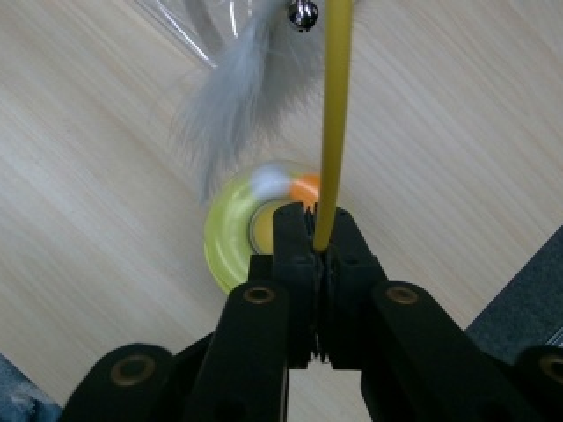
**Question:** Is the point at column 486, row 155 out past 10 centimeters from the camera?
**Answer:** Yes.

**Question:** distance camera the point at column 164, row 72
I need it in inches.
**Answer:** 11.4 inches, roughly.

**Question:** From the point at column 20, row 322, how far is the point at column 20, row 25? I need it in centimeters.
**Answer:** It's about 22.4 centimeters.

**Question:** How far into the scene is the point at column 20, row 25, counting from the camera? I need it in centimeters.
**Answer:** I'd say 28.1 centimeters.

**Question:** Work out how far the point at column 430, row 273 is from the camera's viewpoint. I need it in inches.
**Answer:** I'd estimate 12.1 inches.

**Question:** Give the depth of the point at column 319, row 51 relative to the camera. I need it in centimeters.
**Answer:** Looks like 29.4 centimeters.

